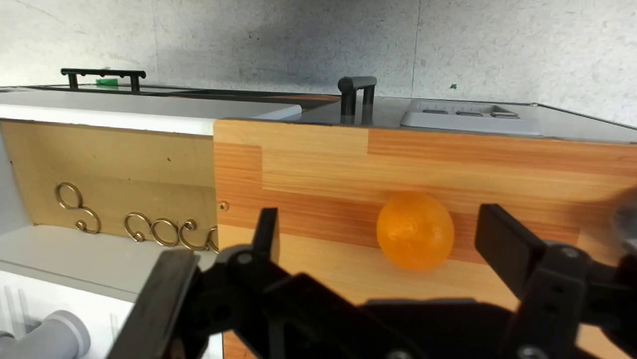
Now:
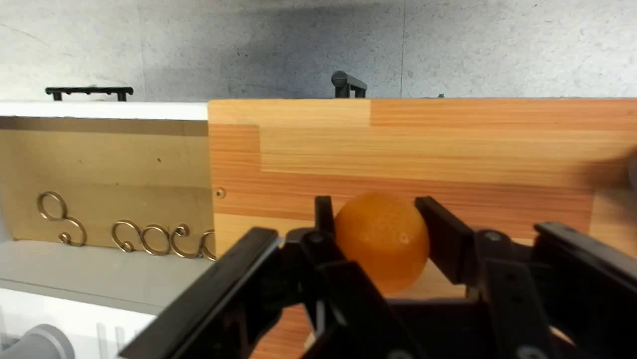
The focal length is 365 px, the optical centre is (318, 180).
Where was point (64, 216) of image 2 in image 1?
[80, 206]
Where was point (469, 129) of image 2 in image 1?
[461, 163]
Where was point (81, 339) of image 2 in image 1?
[96, 326]
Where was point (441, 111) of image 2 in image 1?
[435, 145]
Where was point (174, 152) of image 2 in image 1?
[183, 153]
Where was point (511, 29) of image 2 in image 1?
[531, 20]
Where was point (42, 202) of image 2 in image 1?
[59, 192]
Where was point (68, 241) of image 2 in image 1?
[84, 228]
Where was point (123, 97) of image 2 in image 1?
[136, 81]
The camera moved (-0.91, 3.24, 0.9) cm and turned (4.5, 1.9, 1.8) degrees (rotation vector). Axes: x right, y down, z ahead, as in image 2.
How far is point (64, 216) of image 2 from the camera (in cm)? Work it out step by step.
Same point in image 1: (80, 206)
Lens distortion: small
With the camera's turn undone = (80, 206) rotated by (-4.5, -1.9, -1.8) degrees = (61, 244)
Disparity in y = 244 - 216 = 28 px
Pixels from centre = 244 - 180 = 64 px
Depth = (focal length * move down - pixels from centre * move ahead) / disparity = (365 * 3.24 - 64 * 0.9) / 28 = (1182.6 - 57.6) / 28 = 1125 / 28 = 40.2 cm
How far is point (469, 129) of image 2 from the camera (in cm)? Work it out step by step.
Same point in image 1: (461, 163)
Lens distortion: small
With the camera's turn undone = (461, 163) rotated by (-4.5, -1.9, -1.8) degrees = (447, 187)
Disparity in y = 187 - 129 = 58 px
Pixels from centre = 187 - 180 = 7 px
Depth = (focal length * move down - pixels from centre * move ahead) / disparity = (365 * 3.24 - 7 * 0.9) / 58 = (1182.6 - 6.3) / 58 = 1176.3 / 58 = 20.3 cm
